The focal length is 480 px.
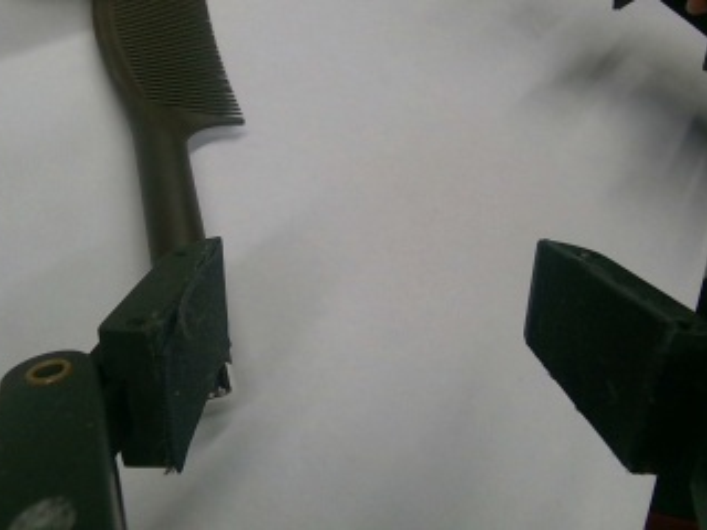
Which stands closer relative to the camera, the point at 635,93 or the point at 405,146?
the point at 405,146

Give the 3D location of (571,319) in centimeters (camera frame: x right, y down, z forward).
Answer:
(4.1, 1.0, 9.3)

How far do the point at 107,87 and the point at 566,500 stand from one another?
0.794 ft

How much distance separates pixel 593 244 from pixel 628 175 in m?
0.077

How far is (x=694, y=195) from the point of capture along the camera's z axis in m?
0.323

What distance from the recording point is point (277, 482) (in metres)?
0.148

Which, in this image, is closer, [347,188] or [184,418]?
[184,418]

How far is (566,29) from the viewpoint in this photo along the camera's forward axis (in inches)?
14.37

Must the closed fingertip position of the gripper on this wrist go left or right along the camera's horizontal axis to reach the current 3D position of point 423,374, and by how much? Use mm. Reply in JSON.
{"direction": "right", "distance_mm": 22}

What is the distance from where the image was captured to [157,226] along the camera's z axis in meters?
0.158

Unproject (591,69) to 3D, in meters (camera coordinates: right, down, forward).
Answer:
(0.169, -0.140, 0.350)

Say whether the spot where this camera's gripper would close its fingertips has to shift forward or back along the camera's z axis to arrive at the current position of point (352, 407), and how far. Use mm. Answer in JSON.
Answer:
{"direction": "forward", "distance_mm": 56}

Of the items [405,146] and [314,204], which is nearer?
[314,204]

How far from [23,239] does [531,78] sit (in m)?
0.299

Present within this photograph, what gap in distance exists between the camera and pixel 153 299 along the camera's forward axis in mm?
75

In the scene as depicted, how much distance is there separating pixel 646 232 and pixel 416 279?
16.5cm

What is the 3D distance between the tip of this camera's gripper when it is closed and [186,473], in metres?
0.085

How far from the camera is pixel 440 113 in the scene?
0.264 metres

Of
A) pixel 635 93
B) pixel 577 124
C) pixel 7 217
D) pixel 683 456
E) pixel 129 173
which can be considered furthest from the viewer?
pixel 635 93

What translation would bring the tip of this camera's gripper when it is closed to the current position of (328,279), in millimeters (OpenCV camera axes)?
(-14, 4, 76)

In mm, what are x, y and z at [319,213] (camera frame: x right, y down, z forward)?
(-15, -22, 201)

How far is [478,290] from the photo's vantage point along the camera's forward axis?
0.707 ft

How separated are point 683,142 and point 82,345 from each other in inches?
15.49

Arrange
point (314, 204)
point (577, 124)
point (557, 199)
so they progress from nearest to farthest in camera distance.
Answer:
point (314, 204) → point (557, 199) → point (577, 124)

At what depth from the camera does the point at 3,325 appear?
5.40 inches

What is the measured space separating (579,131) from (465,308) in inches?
6.78

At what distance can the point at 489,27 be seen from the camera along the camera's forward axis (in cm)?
32.7
